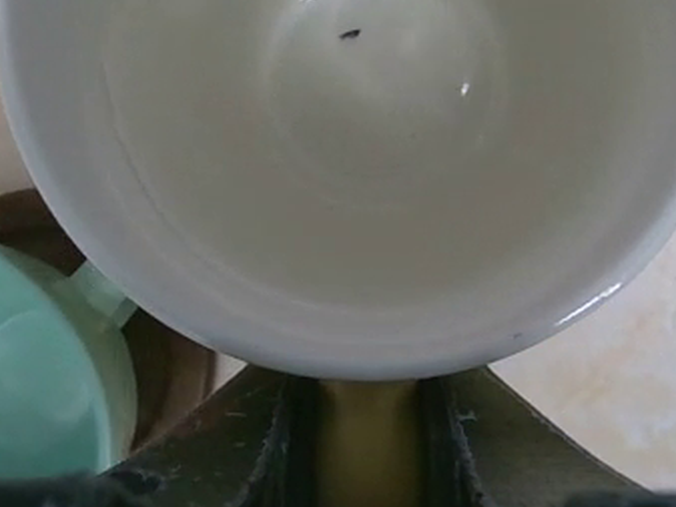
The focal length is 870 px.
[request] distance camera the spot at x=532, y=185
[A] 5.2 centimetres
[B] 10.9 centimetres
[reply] B
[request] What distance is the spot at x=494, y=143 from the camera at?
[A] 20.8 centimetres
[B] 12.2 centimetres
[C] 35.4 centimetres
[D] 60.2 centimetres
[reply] B
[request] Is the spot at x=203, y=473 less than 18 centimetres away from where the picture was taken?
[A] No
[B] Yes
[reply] B
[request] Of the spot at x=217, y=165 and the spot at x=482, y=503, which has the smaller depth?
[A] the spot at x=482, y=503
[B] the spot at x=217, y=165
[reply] A
